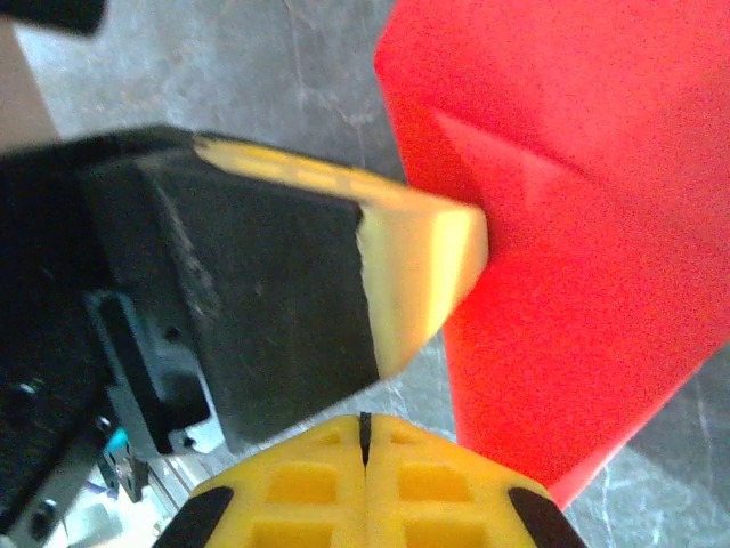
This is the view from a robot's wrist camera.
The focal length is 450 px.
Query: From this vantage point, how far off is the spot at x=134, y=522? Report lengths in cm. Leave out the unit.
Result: 37.2
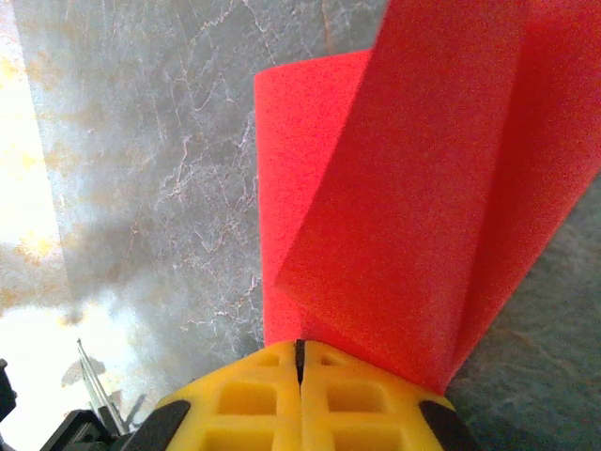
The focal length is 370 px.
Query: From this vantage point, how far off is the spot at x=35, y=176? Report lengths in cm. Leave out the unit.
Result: 58.6
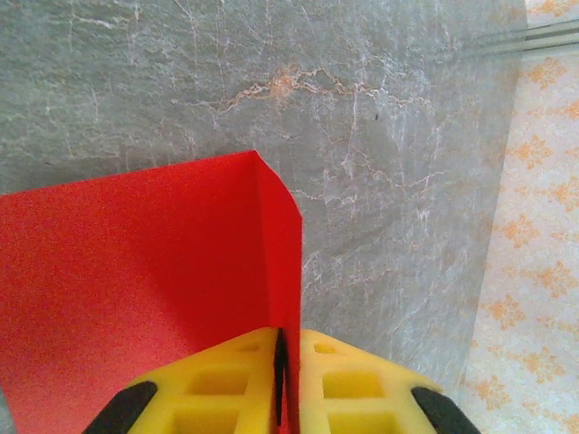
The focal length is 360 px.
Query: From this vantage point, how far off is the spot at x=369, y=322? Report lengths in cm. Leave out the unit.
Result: 24.9
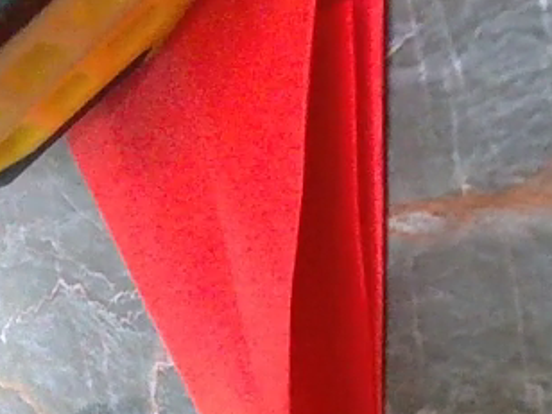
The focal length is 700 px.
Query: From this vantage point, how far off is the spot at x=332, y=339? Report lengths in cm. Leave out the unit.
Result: 8.8
